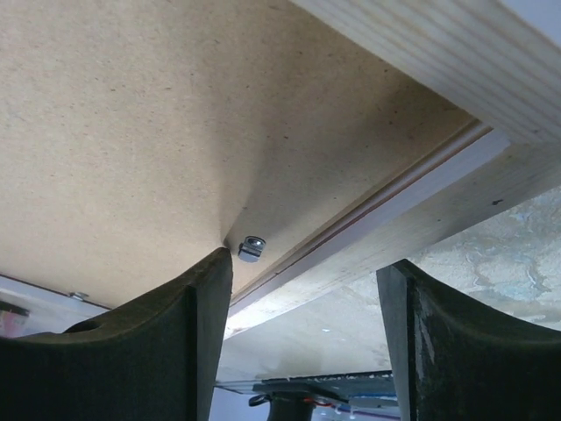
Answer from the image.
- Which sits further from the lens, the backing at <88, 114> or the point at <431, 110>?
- The backing at <88, 114>.
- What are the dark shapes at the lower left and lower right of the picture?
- They are the black fingers of a gripper.
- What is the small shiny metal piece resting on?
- The brown board
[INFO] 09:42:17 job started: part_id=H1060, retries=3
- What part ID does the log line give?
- H1060
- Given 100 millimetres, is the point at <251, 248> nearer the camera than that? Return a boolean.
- False
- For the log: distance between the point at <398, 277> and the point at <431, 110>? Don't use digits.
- Fifty-six millimetres.
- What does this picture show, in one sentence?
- A close view between two black gripper fingers shows a brown board set in a pale wooden frame, with a small metal piece on the board.
